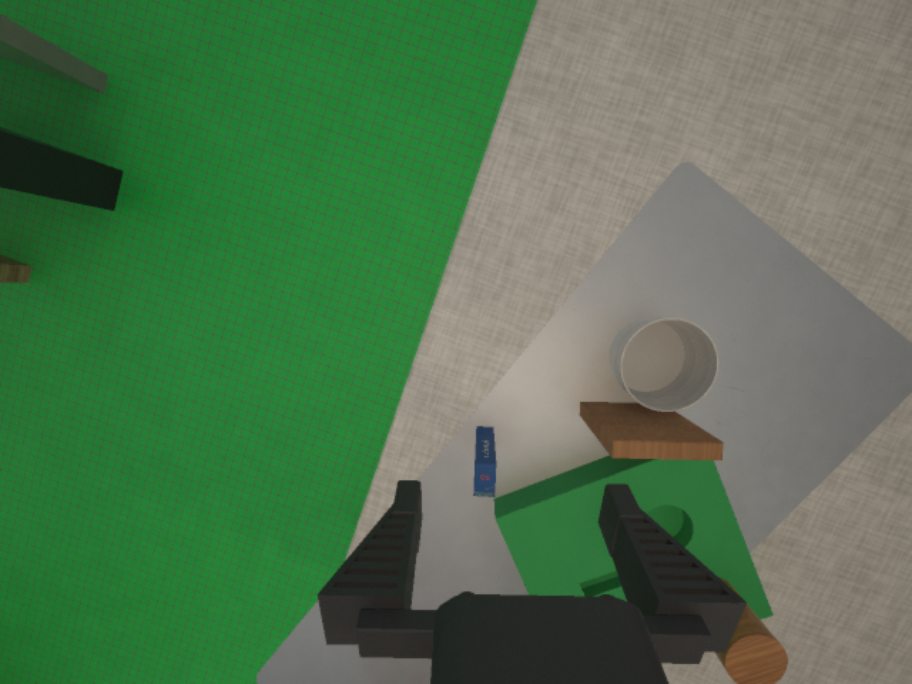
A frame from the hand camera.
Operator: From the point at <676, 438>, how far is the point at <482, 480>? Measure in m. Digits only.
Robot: 0.127
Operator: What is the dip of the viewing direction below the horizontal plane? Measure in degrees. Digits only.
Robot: 82
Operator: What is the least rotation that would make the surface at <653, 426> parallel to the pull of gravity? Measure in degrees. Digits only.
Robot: 0
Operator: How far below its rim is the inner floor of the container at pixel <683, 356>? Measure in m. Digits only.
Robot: 0.042
